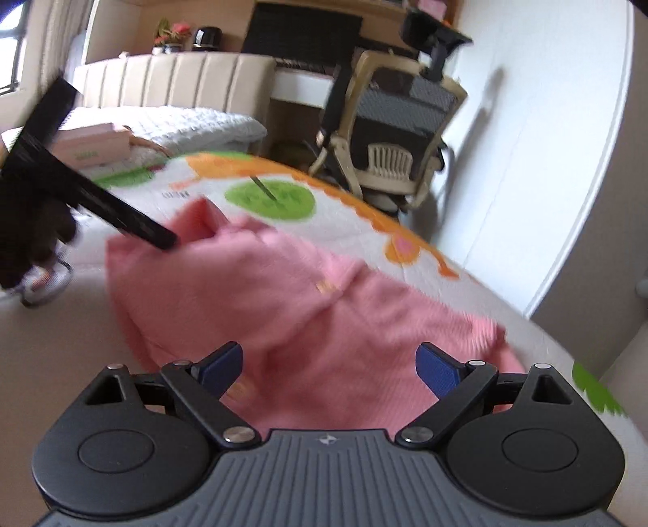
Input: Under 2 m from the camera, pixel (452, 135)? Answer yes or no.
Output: Yes.
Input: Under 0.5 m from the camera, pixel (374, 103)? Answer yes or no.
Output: No.
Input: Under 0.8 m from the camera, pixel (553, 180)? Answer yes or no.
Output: Yes.
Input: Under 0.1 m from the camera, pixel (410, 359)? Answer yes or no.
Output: No.
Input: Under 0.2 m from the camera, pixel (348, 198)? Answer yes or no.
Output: No.
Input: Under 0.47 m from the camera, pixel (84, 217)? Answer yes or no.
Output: Yes.
